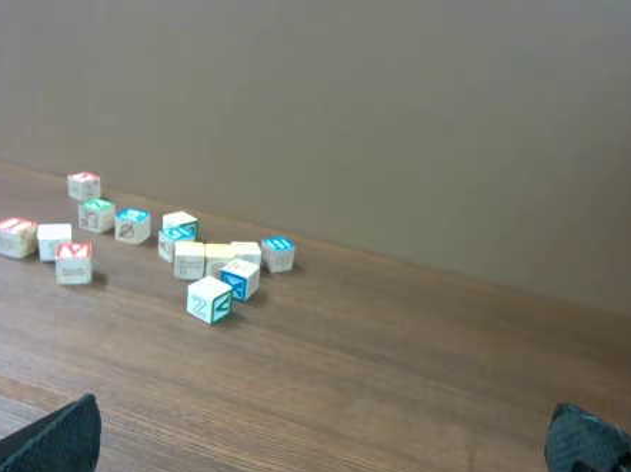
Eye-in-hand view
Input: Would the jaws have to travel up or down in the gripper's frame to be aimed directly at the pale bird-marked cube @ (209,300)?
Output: down
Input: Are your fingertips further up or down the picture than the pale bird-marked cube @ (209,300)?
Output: down
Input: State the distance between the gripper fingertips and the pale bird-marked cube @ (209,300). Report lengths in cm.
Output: 34.2 centimetres
